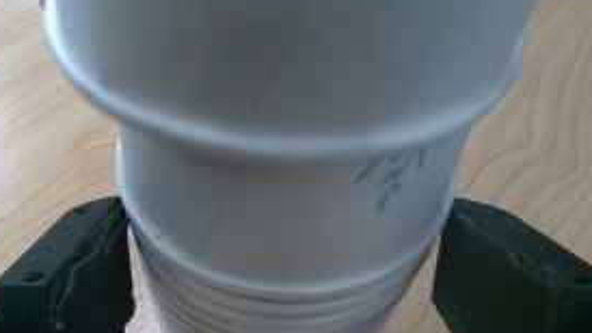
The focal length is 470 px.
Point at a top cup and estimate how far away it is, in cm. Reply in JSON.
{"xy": [275, 65], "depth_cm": 4.7}
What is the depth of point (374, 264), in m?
0.076
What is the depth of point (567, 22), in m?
0.319
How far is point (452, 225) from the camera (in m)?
0.092
